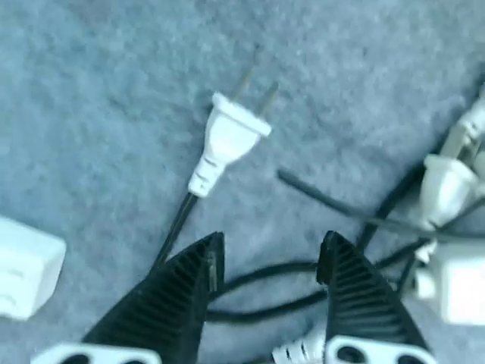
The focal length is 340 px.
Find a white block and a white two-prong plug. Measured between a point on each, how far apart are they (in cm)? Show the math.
White block: pixel (26, 262), depth: about 13.5 cm
White two-prong plug: pixel (229, 136), depth: about 13.7 cm
Difference across the image: about 9.4 cm
Depth difference = 13.7 - 13.5 = 0.2 cm
Distance = sqrt(difference across the image^2 + depth difference^2) = sqrt(9.4^2 + 0.2^2) = 9.4 cm
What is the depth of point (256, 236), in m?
0.15
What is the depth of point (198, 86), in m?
0.14
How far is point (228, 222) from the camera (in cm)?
15.0
